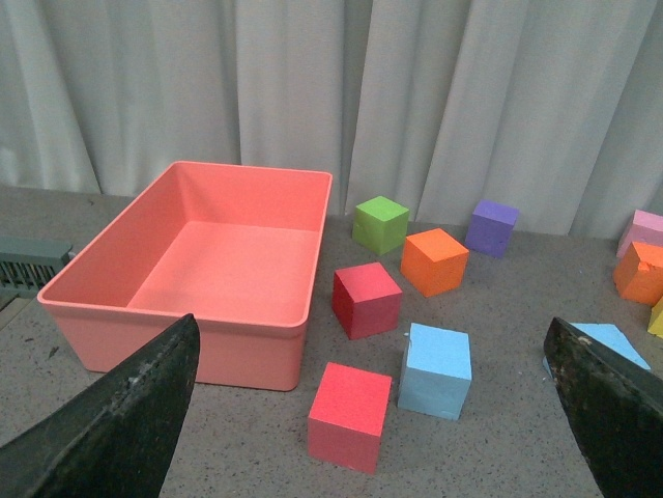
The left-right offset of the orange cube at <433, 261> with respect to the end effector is 12.1 cm to the right.
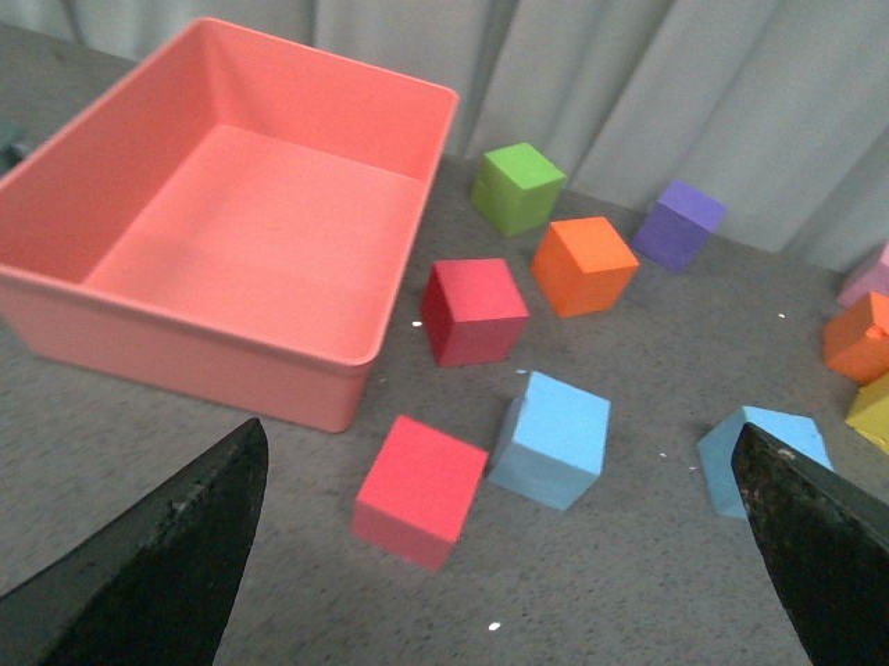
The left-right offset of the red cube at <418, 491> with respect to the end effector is 2.4 cm to the left.
